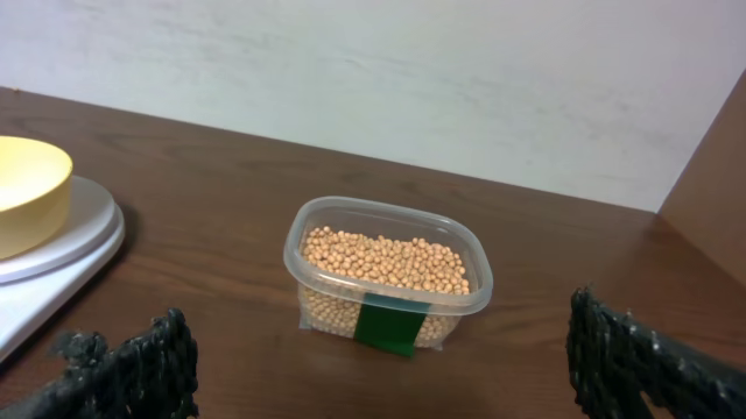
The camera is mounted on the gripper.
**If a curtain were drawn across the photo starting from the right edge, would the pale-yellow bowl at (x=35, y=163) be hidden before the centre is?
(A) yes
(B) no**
(B) no

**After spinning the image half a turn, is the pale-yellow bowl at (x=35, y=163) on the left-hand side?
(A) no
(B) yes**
(A) no

